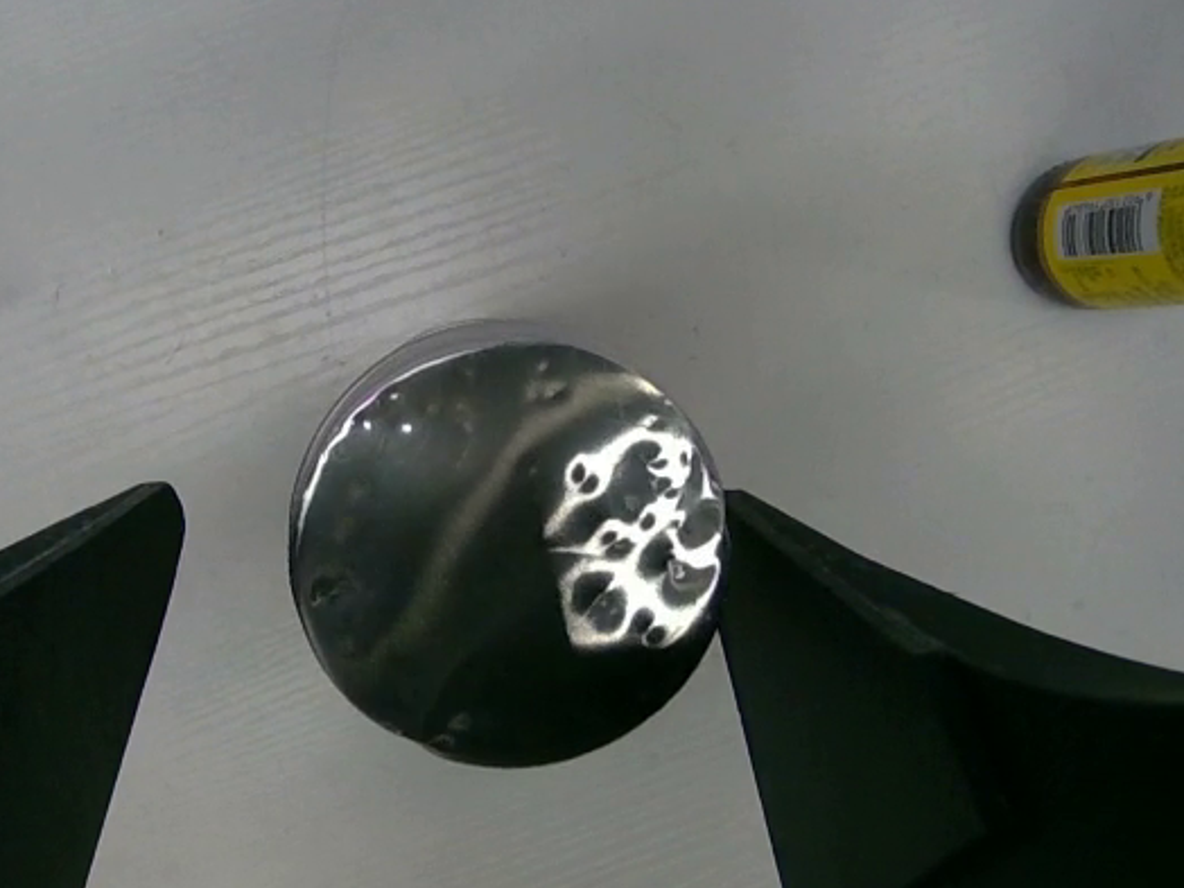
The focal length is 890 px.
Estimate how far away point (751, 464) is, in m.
0.260
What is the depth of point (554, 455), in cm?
11.2
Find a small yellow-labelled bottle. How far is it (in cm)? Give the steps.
Position in the image: (1108, 231)
Opposite edges: (1109, 154), (1109, 306)
Size in the image = 306 - 154 = 152 px
Physical size ~ 3.9 cm
Distance from the camera = focal length * physical size / size in the image = 890 * 3.9 / 152 = 22.8 cm
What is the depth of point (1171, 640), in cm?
27.2
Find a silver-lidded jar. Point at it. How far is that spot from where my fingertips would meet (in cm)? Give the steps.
Where the fingertips would meet: pixel (441, 506), depth ~ 14.9 cm
Silver-lidded jar: pixel (511, 547), depth ~ 11.2 cm
Forward = object depth - fingertip depth = 11.2 - 14.9 = -3.7 cm
Right of the fingertips ~ 1.0 cm
Down from the fingertips ~ 0.1 cm
Distance = sqrt(forward**2 + right**2 + down**2) = sqrt((-3.7)**2 + 1.0**2 + 0.1**2) = 3.8 cm
